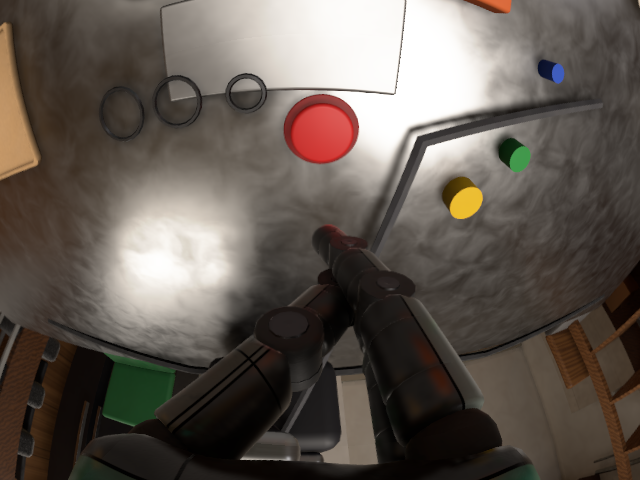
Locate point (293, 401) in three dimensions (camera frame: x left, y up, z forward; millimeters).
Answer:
(54, -326, 461)

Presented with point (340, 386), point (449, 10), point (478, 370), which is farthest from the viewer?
point (478, 370)

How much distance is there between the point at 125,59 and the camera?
0.544ft

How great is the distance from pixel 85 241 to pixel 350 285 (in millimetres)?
463

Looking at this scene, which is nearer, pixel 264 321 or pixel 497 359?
pixel 264 321

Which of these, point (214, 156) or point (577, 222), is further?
point (577, 222)

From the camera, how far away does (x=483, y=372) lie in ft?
9.673

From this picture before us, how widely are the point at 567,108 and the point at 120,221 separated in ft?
2.025

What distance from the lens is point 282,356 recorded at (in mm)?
63

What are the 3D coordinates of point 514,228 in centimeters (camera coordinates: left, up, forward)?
(-32.4, 1.9, 35.5)

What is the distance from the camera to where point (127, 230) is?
0.310m

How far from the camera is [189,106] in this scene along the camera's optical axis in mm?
214

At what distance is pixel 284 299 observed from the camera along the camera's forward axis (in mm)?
433

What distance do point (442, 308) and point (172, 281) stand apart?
522mm

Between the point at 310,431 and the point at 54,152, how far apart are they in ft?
2.061

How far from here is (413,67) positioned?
0.202 metres

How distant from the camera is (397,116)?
0.238 meters

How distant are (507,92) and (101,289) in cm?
73.8

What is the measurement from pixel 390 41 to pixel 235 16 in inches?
5.35

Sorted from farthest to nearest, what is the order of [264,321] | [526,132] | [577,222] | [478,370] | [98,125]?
[478,370] > [577,222] > [526,132] > [98,125] > [264,321]

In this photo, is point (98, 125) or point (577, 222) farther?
point (577, 222)

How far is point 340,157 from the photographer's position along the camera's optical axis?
0.259m

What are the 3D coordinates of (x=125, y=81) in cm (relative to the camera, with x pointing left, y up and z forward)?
(19.8, 16.2, 18.1)
